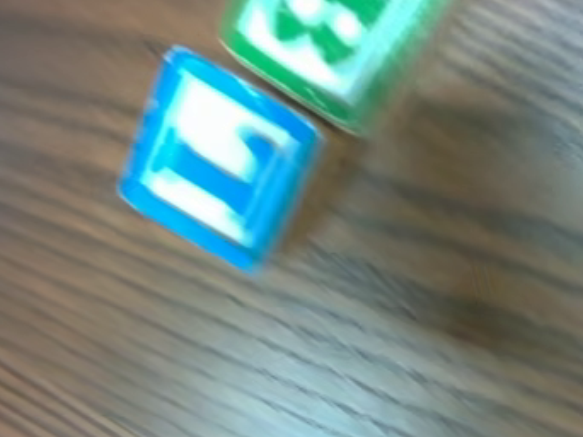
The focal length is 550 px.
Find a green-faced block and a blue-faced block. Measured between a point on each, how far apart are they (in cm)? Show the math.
Green-faced block: pixel (329, 36), depth ≈ 8.9 cm
Blue-faced block: pixel (227, 147), depth ≈ 9.7 cm
Gap across the image ≈ 2.4 cm
Depth gap = 9.7 - 8.9 = 0.8 cm
Straight-line distance = sqrt(gap across the image^2 + depth gap^2) = sqrt(2.4^2 + 0.8^2) = 2.5 cm
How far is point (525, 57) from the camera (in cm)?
11.1
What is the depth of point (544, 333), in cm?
12.2
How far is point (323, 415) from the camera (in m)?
0.138
